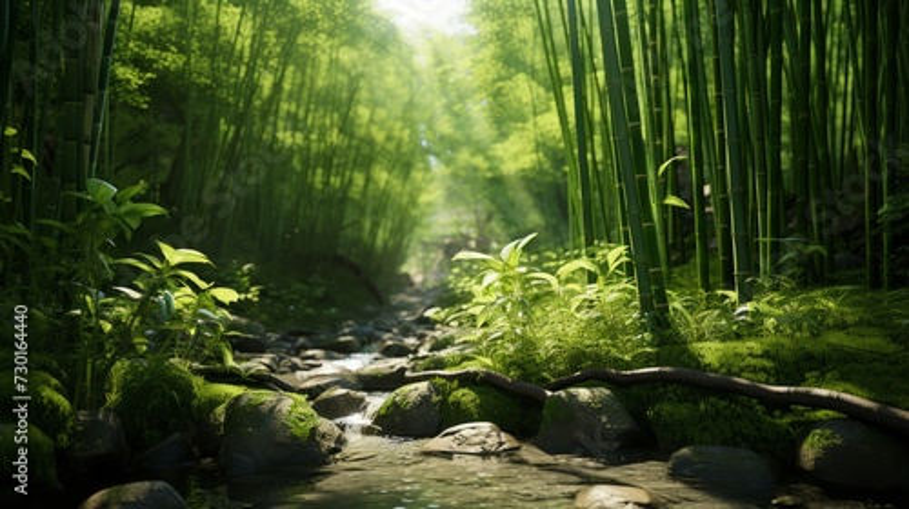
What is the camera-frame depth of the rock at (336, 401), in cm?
373.2
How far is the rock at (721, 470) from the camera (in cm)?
231.4
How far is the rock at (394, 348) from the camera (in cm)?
627.7
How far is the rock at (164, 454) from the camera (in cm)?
277.5
